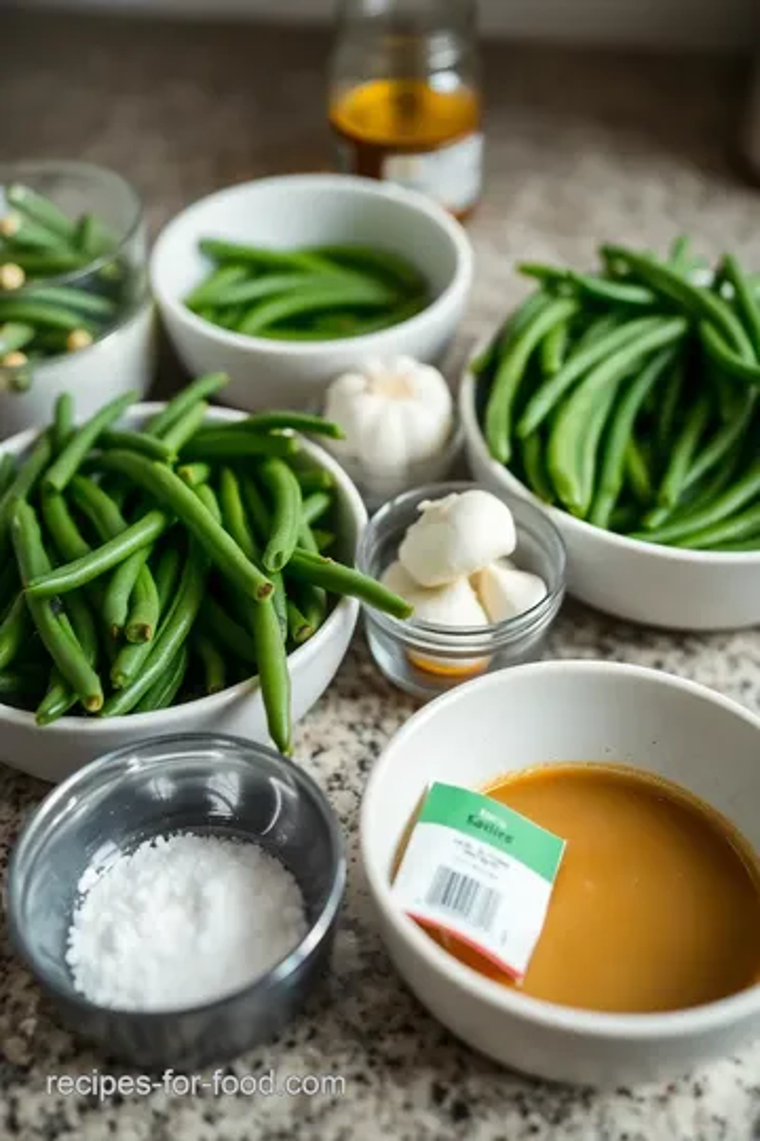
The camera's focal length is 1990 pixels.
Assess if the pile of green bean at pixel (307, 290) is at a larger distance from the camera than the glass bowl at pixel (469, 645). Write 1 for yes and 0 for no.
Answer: 1
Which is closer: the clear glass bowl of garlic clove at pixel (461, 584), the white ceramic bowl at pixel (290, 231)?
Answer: The clear glass bowl of garlic clove is the nearer one.
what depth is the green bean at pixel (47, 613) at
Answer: About 0.732 m from the camera.
